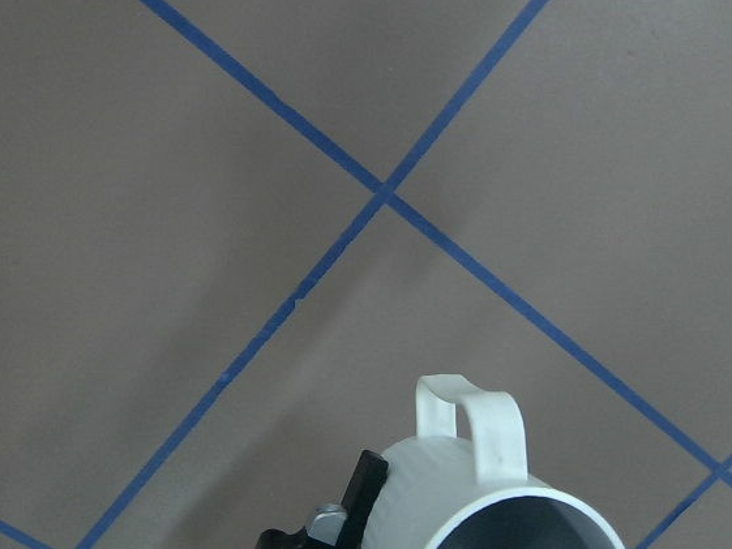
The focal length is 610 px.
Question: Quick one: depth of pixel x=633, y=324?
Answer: 48.6 centimetres

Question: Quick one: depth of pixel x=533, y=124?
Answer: 43.3 centimetres

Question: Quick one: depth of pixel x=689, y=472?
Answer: 53.3 centimetres

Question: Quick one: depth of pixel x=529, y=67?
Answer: 42.1 centimetres

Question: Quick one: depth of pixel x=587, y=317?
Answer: 48.0 centimetres

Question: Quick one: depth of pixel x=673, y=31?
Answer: 42.7 centimetres

